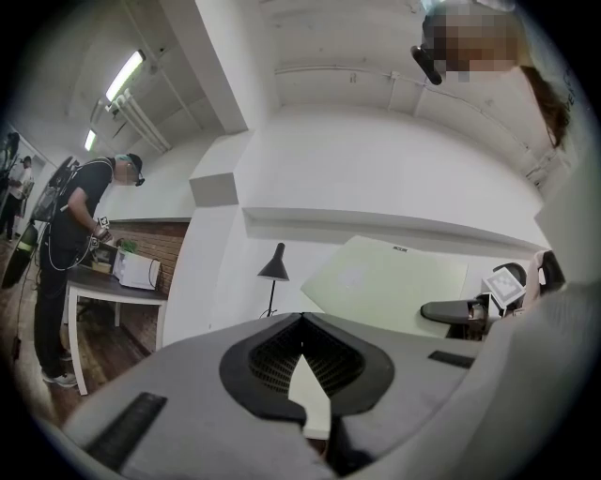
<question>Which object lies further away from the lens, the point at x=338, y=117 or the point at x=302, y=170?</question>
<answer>the point at x=338, y=117</answer>
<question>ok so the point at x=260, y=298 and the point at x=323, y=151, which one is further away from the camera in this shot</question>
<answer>the point at x=323, y=151</answer>
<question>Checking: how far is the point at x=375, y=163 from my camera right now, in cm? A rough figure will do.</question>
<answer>92 cm</answer>
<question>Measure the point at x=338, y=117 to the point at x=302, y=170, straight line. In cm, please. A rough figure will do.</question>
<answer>93 cm</answer>
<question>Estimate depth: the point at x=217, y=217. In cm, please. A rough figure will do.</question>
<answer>88 cm</answer>
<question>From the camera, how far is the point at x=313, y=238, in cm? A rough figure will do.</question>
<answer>94 cm</answer>
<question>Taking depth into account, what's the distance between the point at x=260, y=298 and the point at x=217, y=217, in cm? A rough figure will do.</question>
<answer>62 cm</answer>
